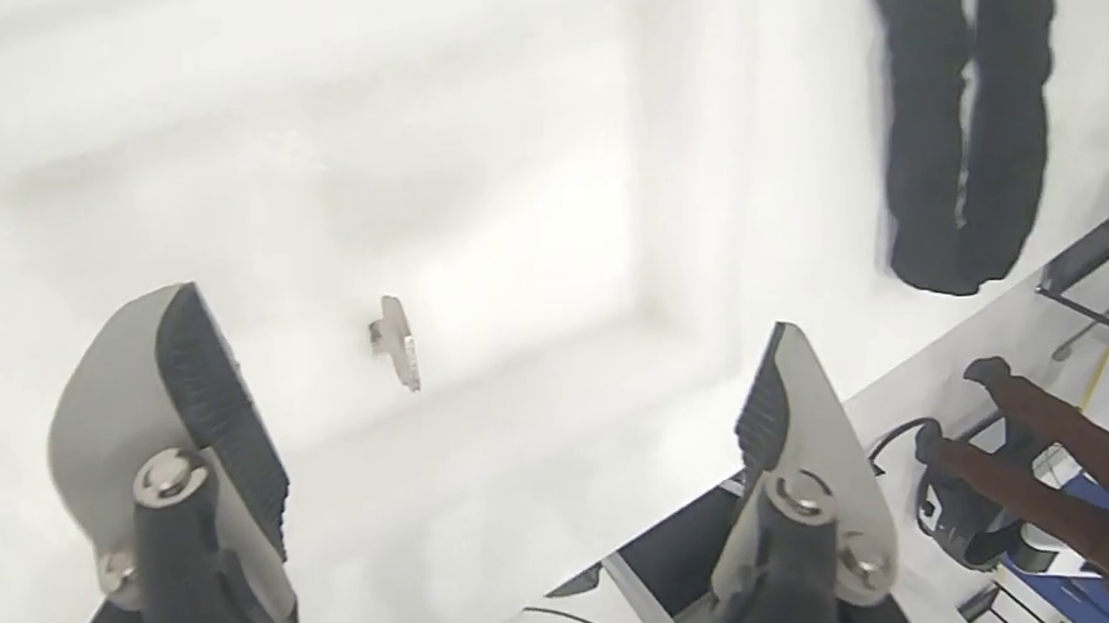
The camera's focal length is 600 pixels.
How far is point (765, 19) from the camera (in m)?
0.216
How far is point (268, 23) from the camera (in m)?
0.149
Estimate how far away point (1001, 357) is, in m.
2.498
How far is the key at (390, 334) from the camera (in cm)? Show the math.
True span ≈ 2.9 cm
Edge pixels: (383, 297), (400, 381)
Span in the image = √((400 − 383)² + (381 − 297)²) = 86 px
Depth = focal length × true span / span in the image = 600 × 2.9 / 86 = 20.2 cm
